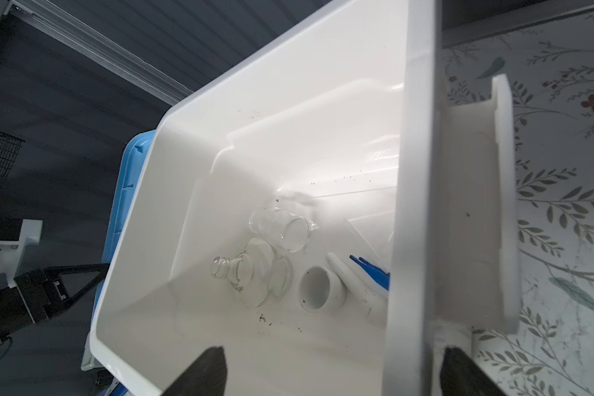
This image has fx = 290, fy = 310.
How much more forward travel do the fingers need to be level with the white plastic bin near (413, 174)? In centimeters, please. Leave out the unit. 3.6
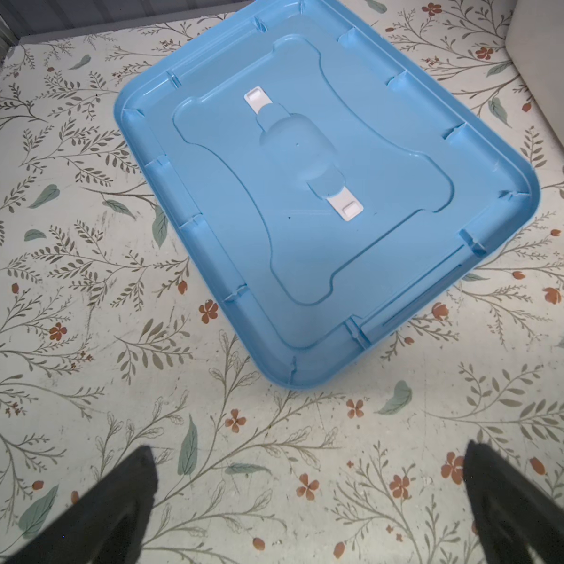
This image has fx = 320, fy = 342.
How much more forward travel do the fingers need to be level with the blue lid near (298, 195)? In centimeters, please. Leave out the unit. 20.6
